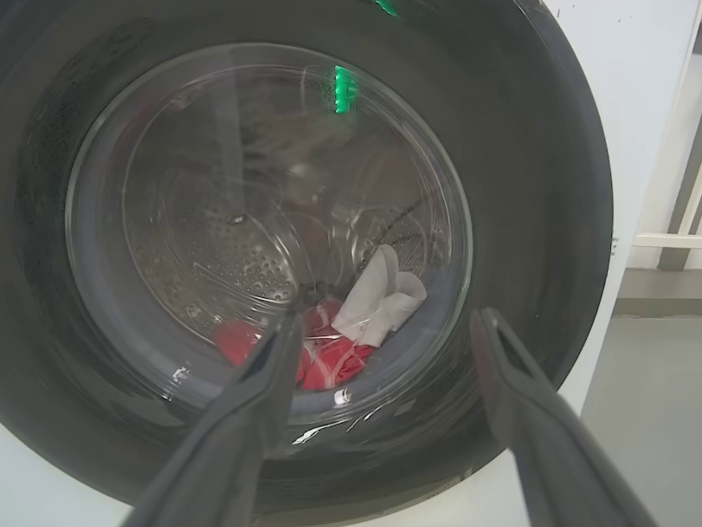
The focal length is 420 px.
farther from camera: the door located at (248, 235) or the spot at (271, 29)?
the door located at (248, 235)
farther from camera: the spot at (55, 232) or the spot at (207, 295)?
the spot at (207, 295)
farther from camera: the spot at (159, 325) or the spot at (344, 48)?
the spot at (159, 325)
what is distance of the spot at (369, 425) to the camera
Round it.
~0.37m
Can you tell how far the spot at (386, 429) is from the camera? Round it.
~0.37m
